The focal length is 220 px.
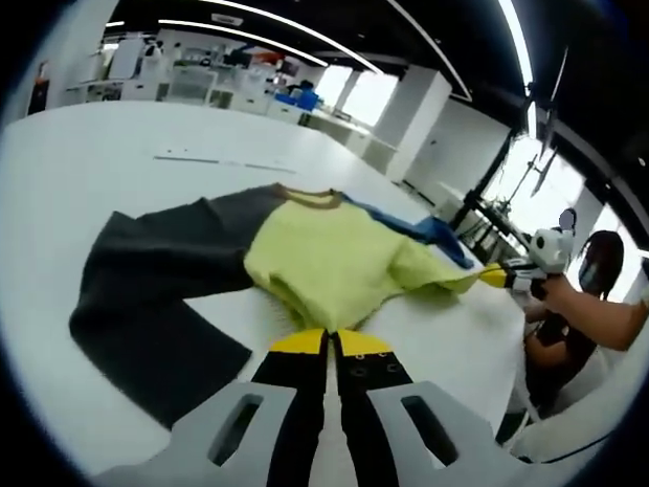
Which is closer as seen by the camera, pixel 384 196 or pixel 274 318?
pixel 274 318

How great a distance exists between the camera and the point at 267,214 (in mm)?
279

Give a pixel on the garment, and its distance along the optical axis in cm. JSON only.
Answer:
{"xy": [300, 262], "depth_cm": 22.9}

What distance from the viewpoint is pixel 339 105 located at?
204.23 inches

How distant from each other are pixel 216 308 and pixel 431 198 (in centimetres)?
489.7

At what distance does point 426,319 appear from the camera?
0.245 metres

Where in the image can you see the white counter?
(81, 168)

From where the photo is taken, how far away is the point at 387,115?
372.9 cm

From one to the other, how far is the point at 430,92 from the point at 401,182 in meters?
2.053

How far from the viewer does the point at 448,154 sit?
3.864 meters

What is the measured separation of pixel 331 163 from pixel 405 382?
0.609m

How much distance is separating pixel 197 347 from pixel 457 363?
0.266 metres

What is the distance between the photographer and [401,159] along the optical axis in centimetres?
391.6

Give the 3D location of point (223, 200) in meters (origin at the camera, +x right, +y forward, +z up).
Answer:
(-0.131, 0.264, 0.055)

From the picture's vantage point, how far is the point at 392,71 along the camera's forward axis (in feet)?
13.081

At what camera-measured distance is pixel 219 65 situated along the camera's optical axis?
3849 millimetres

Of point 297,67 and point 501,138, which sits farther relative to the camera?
point 297,67

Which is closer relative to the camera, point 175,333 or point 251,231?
point 175,333

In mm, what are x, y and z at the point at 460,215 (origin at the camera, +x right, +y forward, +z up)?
(529, 748, 108)
